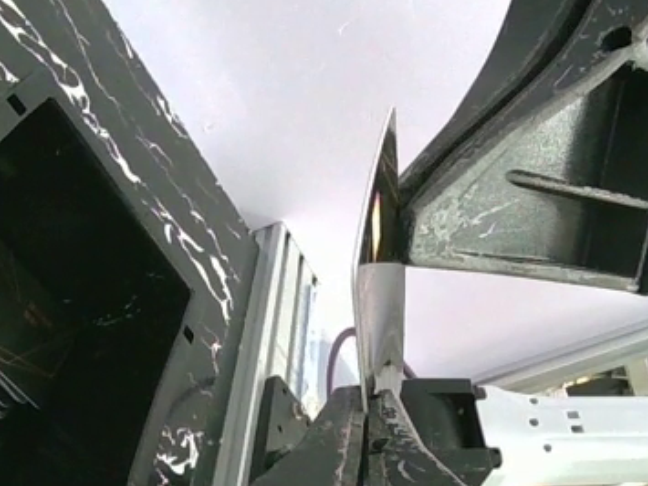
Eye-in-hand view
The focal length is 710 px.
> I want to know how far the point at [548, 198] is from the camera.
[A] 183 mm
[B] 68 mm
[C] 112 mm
A
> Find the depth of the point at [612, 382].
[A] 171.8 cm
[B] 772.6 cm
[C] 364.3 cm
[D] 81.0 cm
D
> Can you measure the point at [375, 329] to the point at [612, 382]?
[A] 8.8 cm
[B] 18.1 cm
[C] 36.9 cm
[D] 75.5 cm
D
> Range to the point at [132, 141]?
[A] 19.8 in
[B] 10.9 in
A
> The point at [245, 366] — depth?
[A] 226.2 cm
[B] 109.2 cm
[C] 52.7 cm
C
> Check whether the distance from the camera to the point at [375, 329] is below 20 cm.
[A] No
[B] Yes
B
